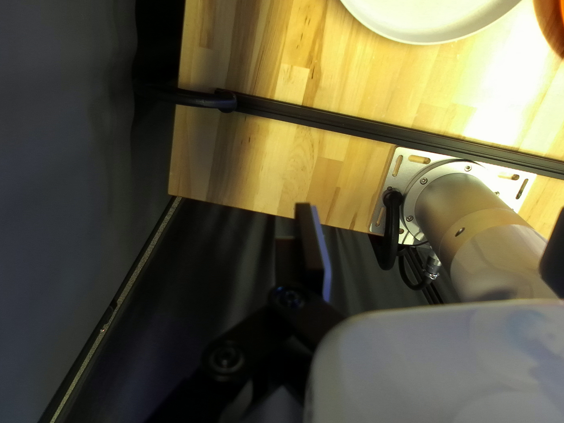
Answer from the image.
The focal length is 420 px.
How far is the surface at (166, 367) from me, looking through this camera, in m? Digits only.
0.677
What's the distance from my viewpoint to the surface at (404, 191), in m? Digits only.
0.565
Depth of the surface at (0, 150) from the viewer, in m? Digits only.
0.362
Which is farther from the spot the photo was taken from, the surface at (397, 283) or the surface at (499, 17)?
surface at (397, 283)
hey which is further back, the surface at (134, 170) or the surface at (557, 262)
surface at (134, 170)
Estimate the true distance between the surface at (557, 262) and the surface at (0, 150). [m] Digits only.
0.412
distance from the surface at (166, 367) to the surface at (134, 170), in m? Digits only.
0.339
